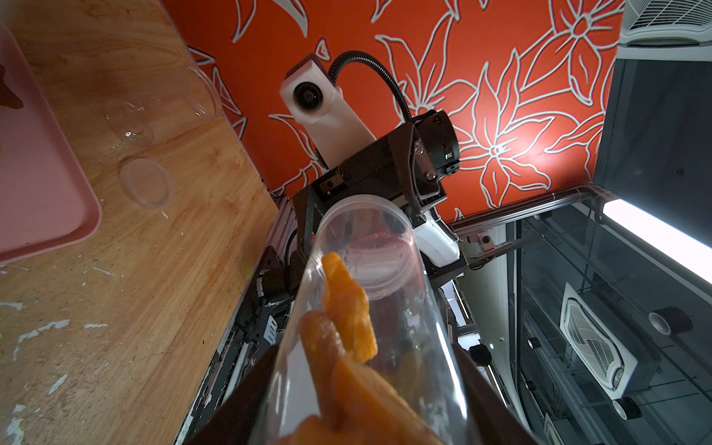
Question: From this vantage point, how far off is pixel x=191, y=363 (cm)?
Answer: Estimated at 33.1 centimetres.

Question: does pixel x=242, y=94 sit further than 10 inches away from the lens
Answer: yes

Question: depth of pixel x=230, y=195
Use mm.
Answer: It's 509 millimetres away.

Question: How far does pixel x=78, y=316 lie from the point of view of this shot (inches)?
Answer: Its depth is about 9.3 inches.

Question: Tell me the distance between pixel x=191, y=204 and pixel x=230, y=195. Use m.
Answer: That's roughly 0.107 metres.

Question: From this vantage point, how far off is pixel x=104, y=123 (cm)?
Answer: The depth is 30.8 centimetres.

